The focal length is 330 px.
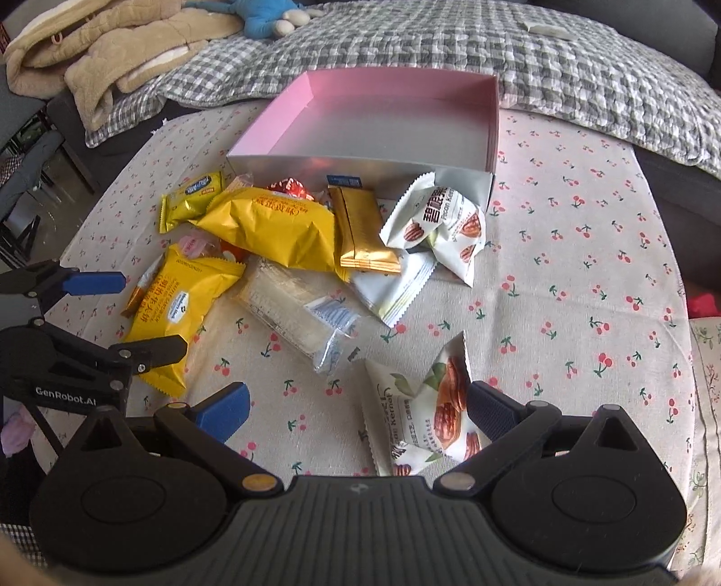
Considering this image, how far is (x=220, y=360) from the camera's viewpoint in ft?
0.771

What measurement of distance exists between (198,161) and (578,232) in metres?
0.461

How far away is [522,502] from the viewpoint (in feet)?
0.152

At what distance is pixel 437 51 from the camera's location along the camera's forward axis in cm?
33.6

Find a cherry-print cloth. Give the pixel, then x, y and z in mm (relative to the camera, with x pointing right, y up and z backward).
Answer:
[586, 271], at (181, 27, -220)

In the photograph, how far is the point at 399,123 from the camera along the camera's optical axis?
0.340 meters

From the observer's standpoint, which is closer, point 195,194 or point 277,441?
point 277,441

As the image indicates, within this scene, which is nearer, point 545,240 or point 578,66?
point 545,240

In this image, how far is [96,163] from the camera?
751 millimetres

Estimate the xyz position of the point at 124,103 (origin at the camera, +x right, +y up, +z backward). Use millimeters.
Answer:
(-574, 499, -561)

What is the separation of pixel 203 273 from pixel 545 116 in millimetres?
420

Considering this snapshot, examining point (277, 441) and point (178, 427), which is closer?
point (178, 427)

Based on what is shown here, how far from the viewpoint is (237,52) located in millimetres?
524

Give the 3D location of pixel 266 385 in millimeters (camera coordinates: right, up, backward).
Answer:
(-62, -54, -220)

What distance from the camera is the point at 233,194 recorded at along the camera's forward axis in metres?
0.226

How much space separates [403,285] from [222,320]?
0.467 feet

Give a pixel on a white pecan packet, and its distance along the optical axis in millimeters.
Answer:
(423, 414), 144 millimeters

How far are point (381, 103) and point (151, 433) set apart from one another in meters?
0.418

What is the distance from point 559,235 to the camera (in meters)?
0.239
